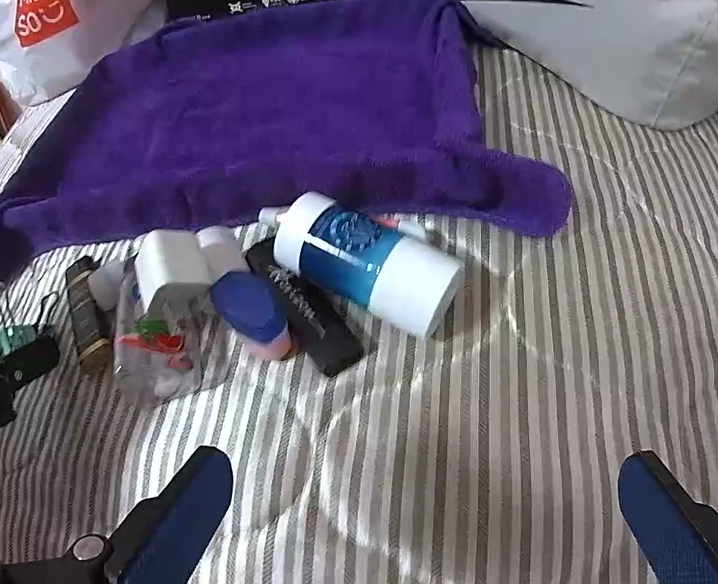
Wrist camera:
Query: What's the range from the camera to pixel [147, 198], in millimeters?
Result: 229 millimeters.
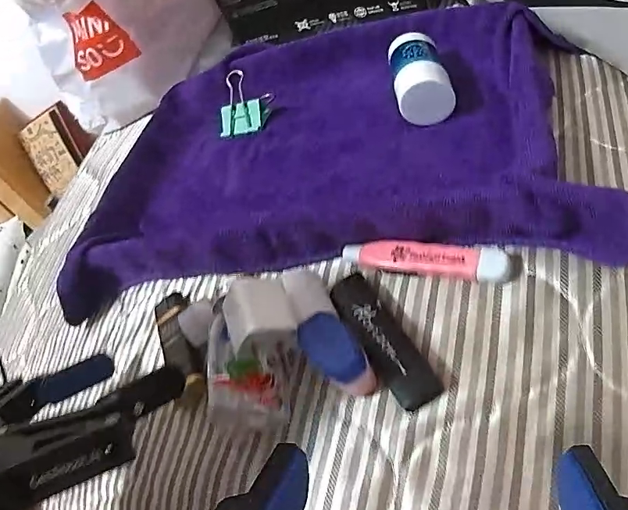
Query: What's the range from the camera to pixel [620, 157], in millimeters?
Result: 229 millimeters.
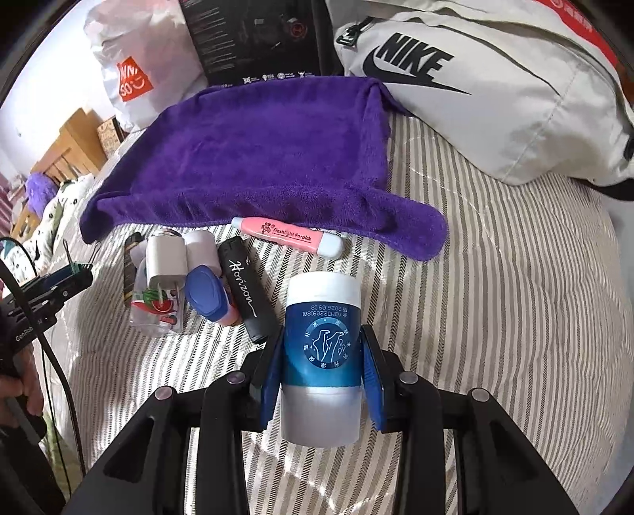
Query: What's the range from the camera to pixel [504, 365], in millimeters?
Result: 119 millimeters.
